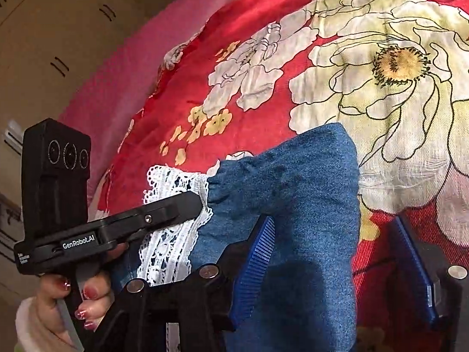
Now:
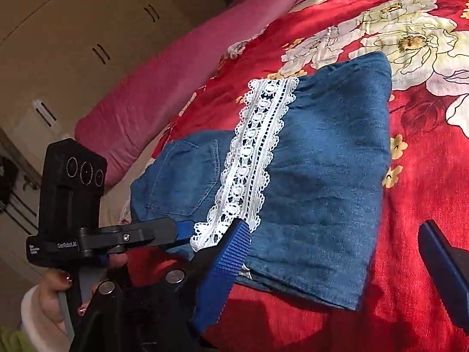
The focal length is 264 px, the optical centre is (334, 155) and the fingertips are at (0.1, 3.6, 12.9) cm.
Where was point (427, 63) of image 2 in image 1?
[436, 133]
